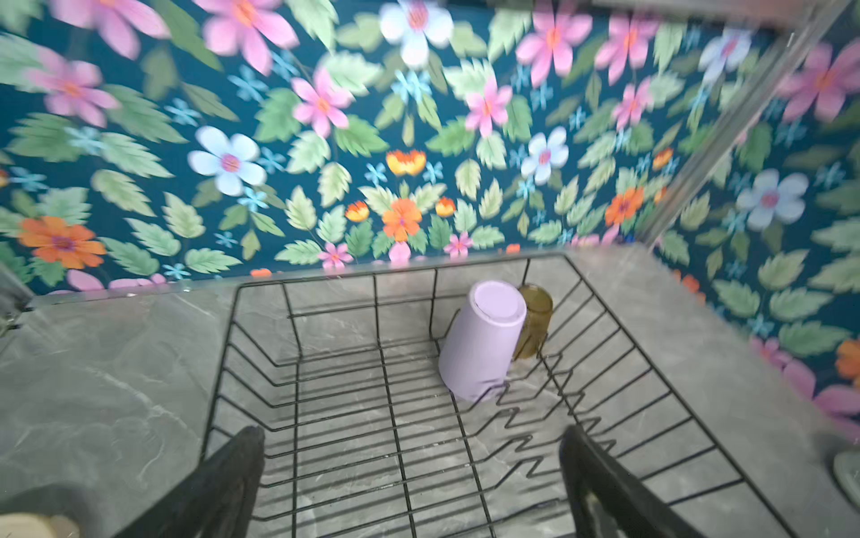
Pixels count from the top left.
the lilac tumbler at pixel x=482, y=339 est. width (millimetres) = 70
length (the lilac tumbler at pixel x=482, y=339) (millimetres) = 144
